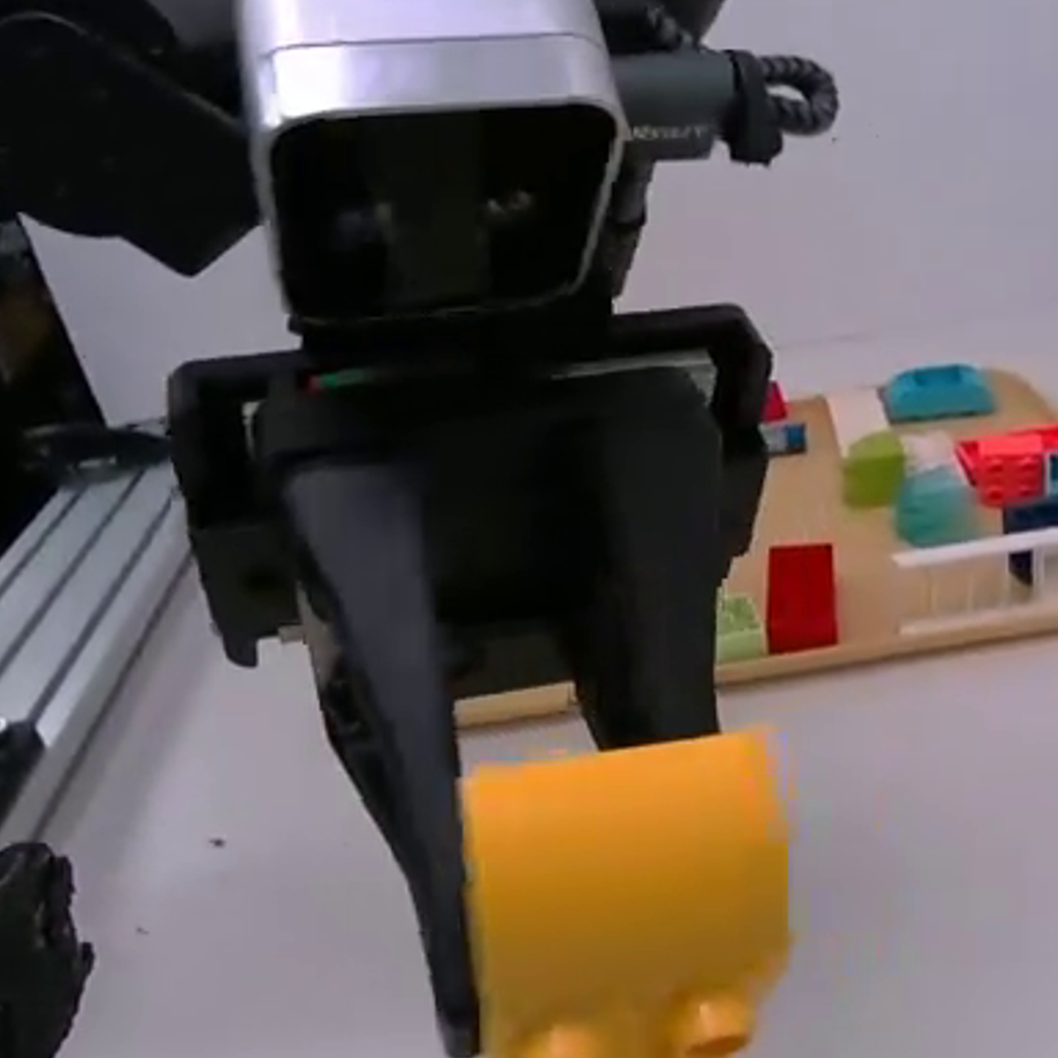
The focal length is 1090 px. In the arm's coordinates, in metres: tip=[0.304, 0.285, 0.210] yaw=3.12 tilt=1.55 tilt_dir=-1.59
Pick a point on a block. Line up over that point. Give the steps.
Block: pixel (629, 891)
Going straight down, the gripper lands at: (610, 1024)
Gap right in the picture ≈ 0.004 m
Gap up in the picture ≈ 0.007 m
Picture right, in the arm's axes = (cos(yaw), sin(yaw)) = (cos(3.12), sin(3.12)) = (-1.000, 0.022)
Picture up, in the arm's axes = (-sin(yaw), cos(yaw)) = (-0.022, -1.000)
Move = gap right * picture right + gap up * picture up = 0.004 * (-1.000, 0.022) + 0.007 * (-0.022, -1.000) = (-0.004, -0.007) m
Target = tip + move = (0.304, 0.285) + (-0.004, -0.007) = (0.300, 0.278) m
Distance to move = sqrt((-0.004)^2 + (-0.007)^2) = 0.008 m
Lined up already (within 0.02 m)? 0.008 < 0.02, so yes
